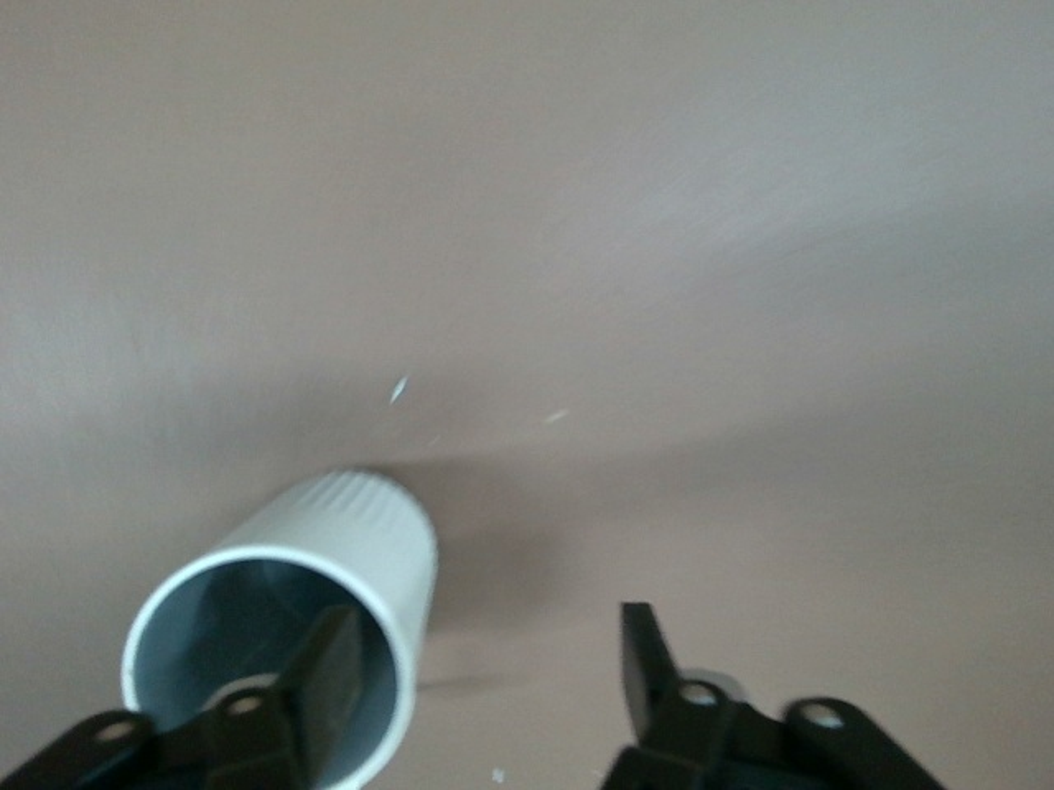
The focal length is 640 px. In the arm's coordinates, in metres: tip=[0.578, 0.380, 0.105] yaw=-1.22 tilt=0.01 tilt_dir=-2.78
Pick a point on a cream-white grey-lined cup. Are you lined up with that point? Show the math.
Cream-white grey-lined cup: at (295, 618)
Going straight down, the gripper lands at: (503, 505)
Error right in the image ≈ -0.084 m
Error up in the image ≈ -0.041 m
Image right, in the arm's axes = (cos(yaw), sin(yaw)) = (cos(-1.22), sin(-1.22)) = (0.344, -0.939)
Image up, in the arm's axes = (-sin(yaw), cos(yaw)) = (0.939, 0.344)
Move = error right × image right + error up × image up = -0.084 × (0.344, -0.939) + (-0.041) × (0.939, 0.344) = (-0.067, 0.065) m
New position = tip + move = (0.578, 0.380) + (-0.067, 0.065) = (0.511, 0.445) m
Distance to move = √((-0.067)² + 0.065²) = 0.093 m
Lined up (within 0.02 m)? 0.093 ≥ 0.02, so no
